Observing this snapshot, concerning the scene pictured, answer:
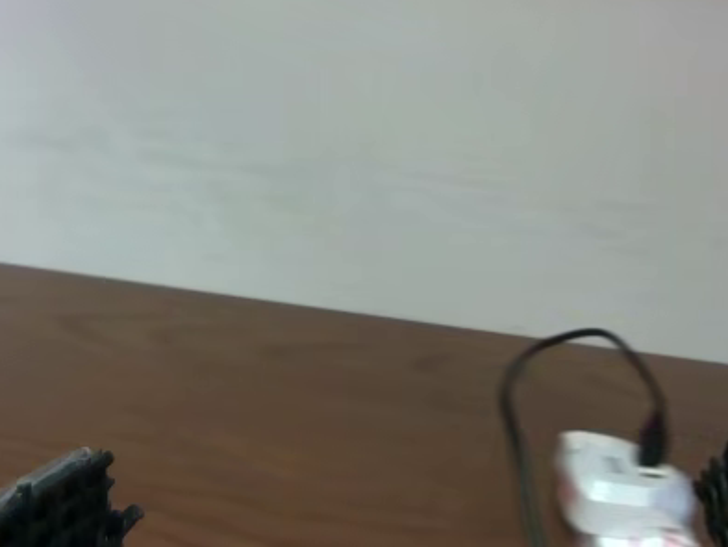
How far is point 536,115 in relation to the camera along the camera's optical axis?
0.555 meters

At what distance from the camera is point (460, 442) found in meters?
0.443

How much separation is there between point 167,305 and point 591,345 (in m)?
0.441

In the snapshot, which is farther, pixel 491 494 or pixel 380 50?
pixel 380 50

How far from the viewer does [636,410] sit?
50.1 centimetres

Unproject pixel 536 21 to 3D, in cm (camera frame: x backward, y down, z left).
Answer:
(-53.0, -22.4, -15.4)

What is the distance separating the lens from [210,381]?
50.1 centimetres

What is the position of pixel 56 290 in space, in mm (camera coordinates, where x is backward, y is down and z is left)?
(-646, 18, 322)

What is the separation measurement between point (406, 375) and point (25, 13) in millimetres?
488

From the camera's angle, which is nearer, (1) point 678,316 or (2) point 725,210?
(2) point 725,210

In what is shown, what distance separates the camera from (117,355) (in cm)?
53.0

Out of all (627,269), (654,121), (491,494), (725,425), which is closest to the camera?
(491,494)

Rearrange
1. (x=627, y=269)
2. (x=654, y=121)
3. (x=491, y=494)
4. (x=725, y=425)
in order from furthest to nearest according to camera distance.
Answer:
(x=627, y=269) > (x=654, y=121) > (x=725, y=425) > (x=491, y=494)

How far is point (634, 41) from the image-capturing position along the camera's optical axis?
20.67 inches

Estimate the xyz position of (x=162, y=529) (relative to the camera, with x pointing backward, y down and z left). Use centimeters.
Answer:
(-34.9, 14.7, 11.6)

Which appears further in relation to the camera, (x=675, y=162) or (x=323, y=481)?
(x=675, y=162)

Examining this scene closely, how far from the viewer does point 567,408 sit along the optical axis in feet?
1.632

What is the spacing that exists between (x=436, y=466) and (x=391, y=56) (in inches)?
14.24

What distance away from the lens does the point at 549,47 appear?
1.756ft

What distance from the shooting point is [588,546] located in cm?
34.4

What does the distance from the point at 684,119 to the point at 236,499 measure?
0.498 m

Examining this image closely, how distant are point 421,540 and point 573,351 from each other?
1.022 ft

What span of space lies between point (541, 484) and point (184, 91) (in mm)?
470
